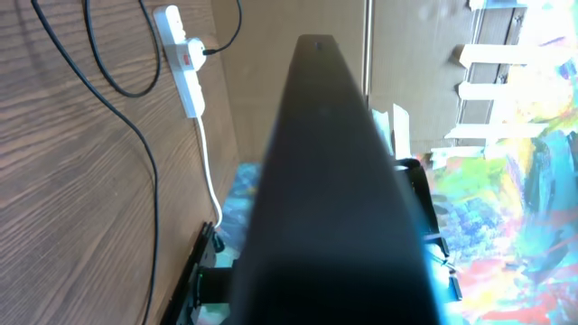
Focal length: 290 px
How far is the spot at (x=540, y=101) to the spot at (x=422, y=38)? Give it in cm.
Close to 47.1 cm.

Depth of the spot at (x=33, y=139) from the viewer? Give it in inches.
Estimated at 10.3 in.

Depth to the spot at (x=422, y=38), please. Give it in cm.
85.2 cm or so.

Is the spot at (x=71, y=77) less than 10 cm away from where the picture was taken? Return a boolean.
False

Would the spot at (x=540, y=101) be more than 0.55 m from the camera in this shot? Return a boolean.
True

